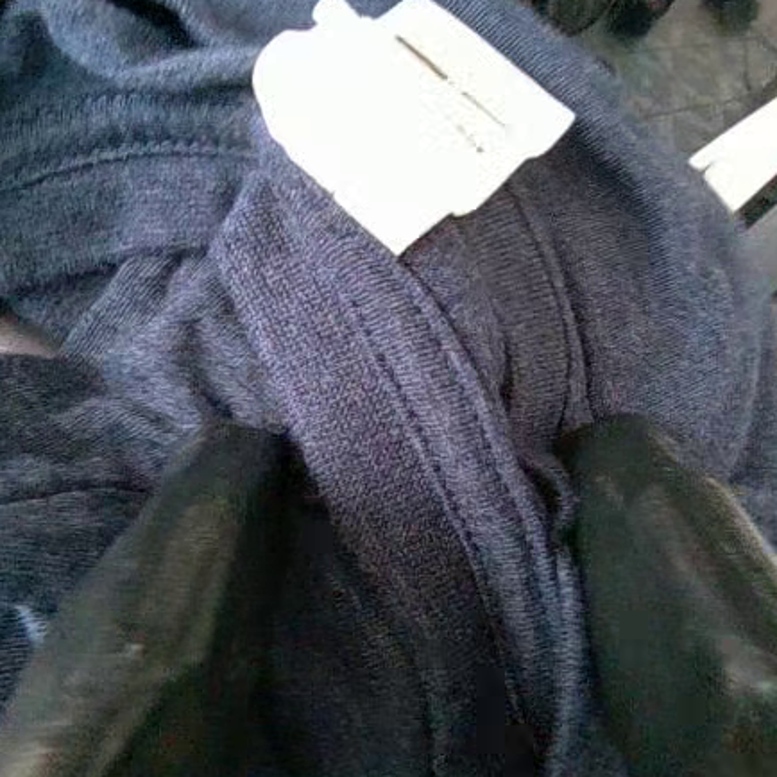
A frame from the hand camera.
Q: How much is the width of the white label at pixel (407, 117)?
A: About 3.1 centimeters.
